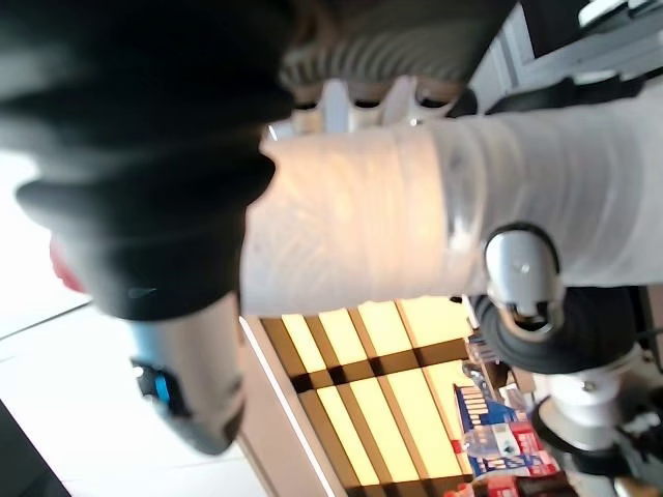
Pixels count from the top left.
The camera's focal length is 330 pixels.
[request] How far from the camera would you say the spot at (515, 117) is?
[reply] 0.132 m
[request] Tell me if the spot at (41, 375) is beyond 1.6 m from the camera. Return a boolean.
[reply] false
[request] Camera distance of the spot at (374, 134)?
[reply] 0.134 m
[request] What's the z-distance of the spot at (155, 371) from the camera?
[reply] 0.070 m
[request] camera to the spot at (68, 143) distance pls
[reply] 0.045 m
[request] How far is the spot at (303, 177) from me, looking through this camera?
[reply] 0.128 m
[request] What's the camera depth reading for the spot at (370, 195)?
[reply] 0.128 m
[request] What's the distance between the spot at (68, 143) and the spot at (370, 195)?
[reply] 0.100 m
